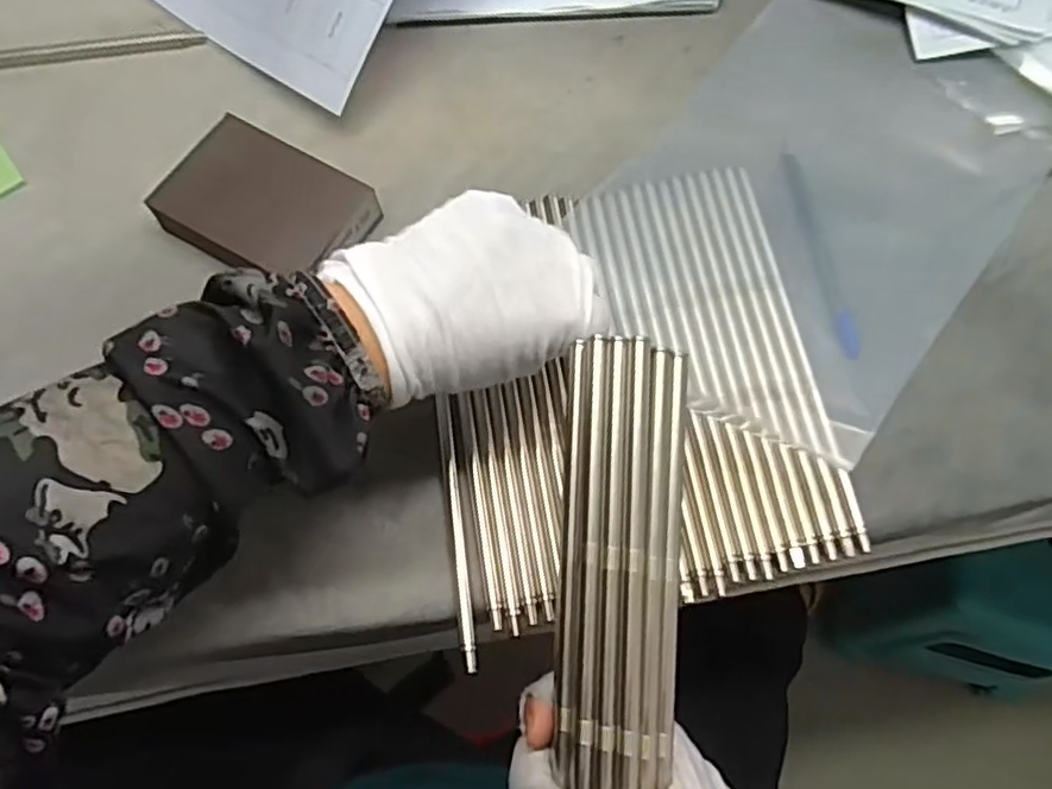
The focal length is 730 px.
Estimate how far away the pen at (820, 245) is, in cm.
40.0
